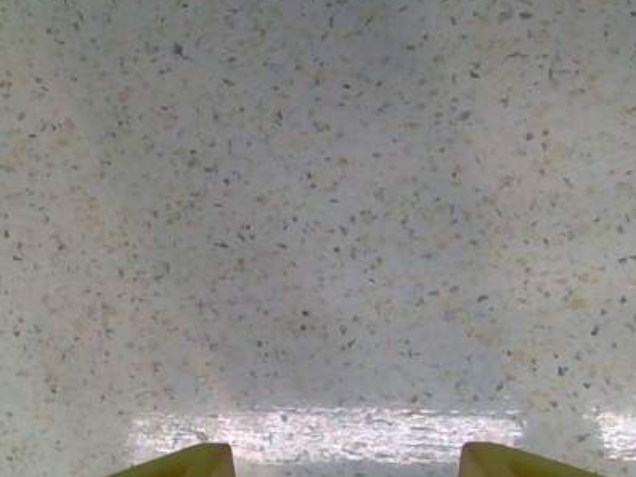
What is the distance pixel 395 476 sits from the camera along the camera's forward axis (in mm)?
222

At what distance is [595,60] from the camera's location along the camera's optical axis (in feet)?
0.60

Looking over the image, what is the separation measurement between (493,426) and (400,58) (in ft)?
0.41

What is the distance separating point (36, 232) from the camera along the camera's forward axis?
242 mm

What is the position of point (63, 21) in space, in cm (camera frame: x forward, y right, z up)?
(22.5, -9.0, 7.7)

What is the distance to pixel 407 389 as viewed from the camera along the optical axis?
0.708ft

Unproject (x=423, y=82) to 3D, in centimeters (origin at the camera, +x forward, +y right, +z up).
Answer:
(19.7, 3.3, 4.9)

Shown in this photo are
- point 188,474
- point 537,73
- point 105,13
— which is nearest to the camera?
point 188,474

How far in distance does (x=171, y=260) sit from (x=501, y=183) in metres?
0.12

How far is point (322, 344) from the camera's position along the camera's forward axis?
0.22 meters

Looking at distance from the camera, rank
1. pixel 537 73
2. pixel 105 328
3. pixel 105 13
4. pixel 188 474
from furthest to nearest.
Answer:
pixel 105 328 → pixel 105 13 → pixel 537 73 → pixel 188 474

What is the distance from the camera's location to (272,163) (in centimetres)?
21.4

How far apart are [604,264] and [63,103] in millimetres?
194

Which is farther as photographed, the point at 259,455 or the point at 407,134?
the point at 259,455

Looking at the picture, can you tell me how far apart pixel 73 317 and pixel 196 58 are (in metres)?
0.11

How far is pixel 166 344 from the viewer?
236mm

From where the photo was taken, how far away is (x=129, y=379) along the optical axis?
24.3 centimetres

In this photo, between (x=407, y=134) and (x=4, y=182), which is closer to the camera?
(x=407, y=134)

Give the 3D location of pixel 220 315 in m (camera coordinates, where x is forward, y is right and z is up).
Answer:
(0.229, -0.035, -0.028)

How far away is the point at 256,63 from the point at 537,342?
5.13 inches

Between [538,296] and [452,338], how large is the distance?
3.1 cm

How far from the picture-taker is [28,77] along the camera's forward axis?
9.12 inches

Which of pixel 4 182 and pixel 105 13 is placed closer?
pixel 105 13
